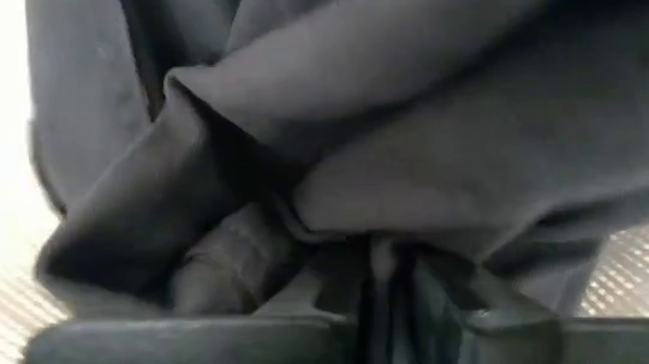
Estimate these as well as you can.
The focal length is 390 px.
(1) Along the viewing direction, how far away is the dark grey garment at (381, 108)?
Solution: Depth: 83mm.
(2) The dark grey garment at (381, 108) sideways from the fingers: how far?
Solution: That's 3mm left.
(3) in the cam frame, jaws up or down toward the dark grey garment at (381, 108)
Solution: It has to go up to point at the dark grey garment at (381, 108).
